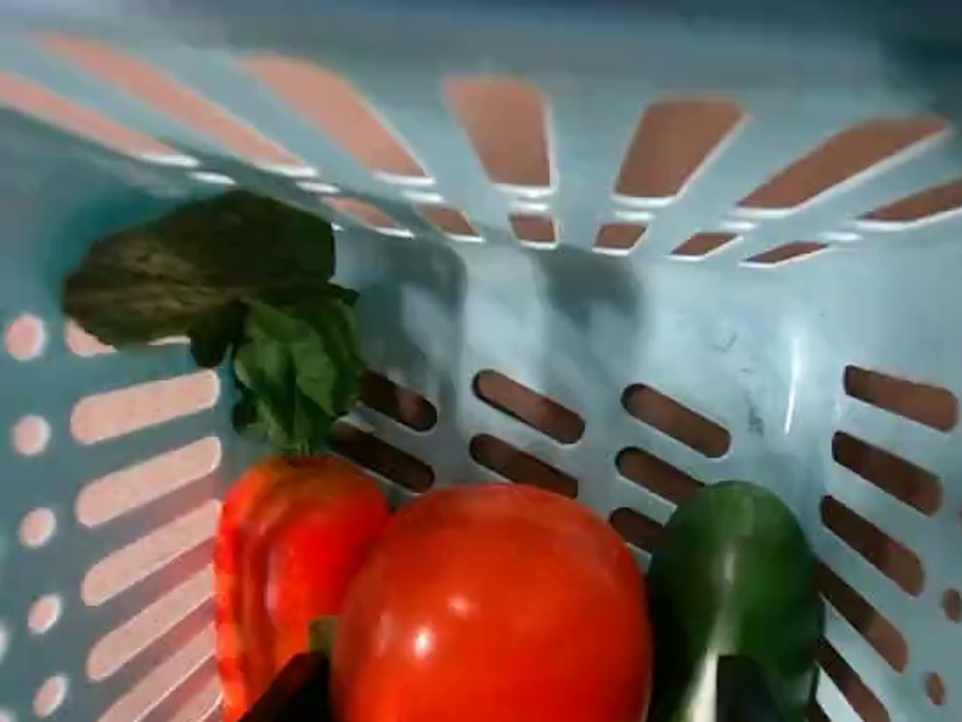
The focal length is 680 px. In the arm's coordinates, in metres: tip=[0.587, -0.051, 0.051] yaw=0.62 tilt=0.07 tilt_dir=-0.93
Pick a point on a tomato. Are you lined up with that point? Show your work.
Tomato: at (485, 670)
Spot straight below the gripper: (528, 664)
Offset right in the picture ≈ -0.007 m
Offset up in the picture ≈ 0.015 m
Picture right, in the arm's axes = (cos(yaw), sin(yaw)) = (cos(0.62), sin(0.62)) = (0.814, 0.581)
Picture up, in the arm's axes = (-sin(yaw), cos(yaw)) = (-0.581, 0.814)
Move = offset right · picture right + offset up · picture up = -0.007 · (0.814, 0.581) + 0.015 · (-0.581, 0.814) = (-0.014, 0.008) m
Goal = tip + move = (0.587, -0.051) + (-0.014, 0.008) = (0.573, -0.043) m
Length of the move = √((-0.014)² + 0.008²) = 0.016 m
Lined up (within 0.02 m)? 0.016 < 0.02, so yes
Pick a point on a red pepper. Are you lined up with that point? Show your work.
Red pepper: at (281, 545)
Spot straight below the gripper: (528, 664)
Offset right in the picture ≈ -0.056 m
Offset up in the picture ≈ 0.028 m
Picture right, in the arm's axes = (cos(yaw), sin(yaw)) = (cos(0.62), sin(0.62)) = (0.814, 0.581)
Picture up, in the arm's axes = (-sin(yaw), cos(yaw)) = (-0.581, 0.814)
Move = offset right · picture right + offset up · picture up = -0.056 · (0.814, 0.581) + 0.028 · (-0.581, 0.814) = (-0.062, -0.010) m
Goal = tip + move = (0.587, -0.051) + (-0.062, -0.010) = (0.525, -0.061) m
Length of the move = √((-0.062)² + (-0.010)²) = 0.063 m
Lined up (within 0.02 m)? 0.063 ≥ 0.02, so no
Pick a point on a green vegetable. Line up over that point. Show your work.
Green vegetable: at (733, 597)
Spot straight below the gripper: (528, 664)
Offset right in the picture ≈ 0.048 m
Offset up in the picture ≈ 0.012 m
Picture right, in the arm's axes = (cos(yaw), sin(yaw)) = (cos(0.62), sin(0.62)) = (0.814, 0.581)
Picture up, in the arm's axes = (-sin(yaw), cos(yaw)) = (-0.581, 0.814)
Move = offset right · picture right + offset up · picture up = 0.048 · (0.814, 0.581) + 0.012 · (-0.581, 0.814) = (0.032, 0.038) m
Goal = tip + move = (0.587, -0.051) + (0.032, 0.038) = (0.619, -0.013) m
Length of the move = √(0.032² + 0.038²) = 0.050 m
Lined up before the move (within 0.02 m)? 0.050 ≥ 0.02, so no
